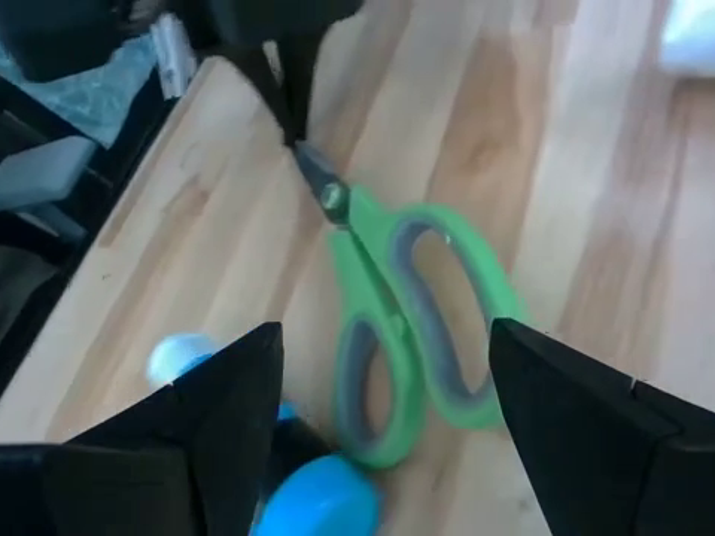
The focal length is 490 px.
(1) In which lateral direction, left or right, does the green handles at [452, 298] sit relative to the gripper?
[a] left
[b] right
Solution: [b] right
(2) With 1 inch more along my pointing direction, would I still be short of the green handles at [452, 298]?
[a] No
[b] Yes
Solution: [b] Yes
